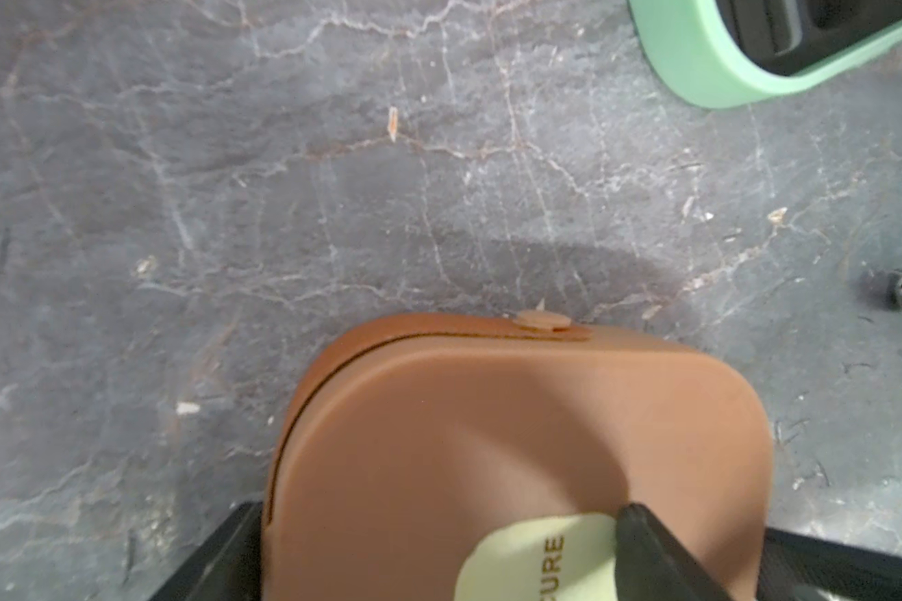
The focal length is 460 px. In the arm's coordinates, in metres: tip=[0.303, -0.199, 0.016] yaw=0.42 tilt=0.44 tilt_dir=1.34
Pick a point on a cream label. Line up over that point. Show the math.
Cream label: at (531, 598)
Where the gripper would land: (438, 533)
Offset right in the picture ≈ 0.017 m
Offset up in the picture ≈ -0.010 m
Picture right, in the arm's axes = (cos(yaw), sin(yaw)) = (cos(0.42), sin(0.42)) = (0.913, 0.408)
Picture up, in the arm's axes = (-sin(yaw), cos(yaw)) = (-0.408, 0.913)
Move = offset right × picture right + offset up × picture up = 0.017 × (0.913, 0.408) + (-0.010) × (-0.408, 0.913) = (0.020, -0.002) m
New position = tip + move = (0.303, -0.199) + (0.020, -0.002) = (0.323, -0.201) m
Distance to move = √(0.020² + (-0.002)²) = 0.02010 m
Lined up before moving (within 0.02 m)? 0.02010 ≥ 0.02, so no
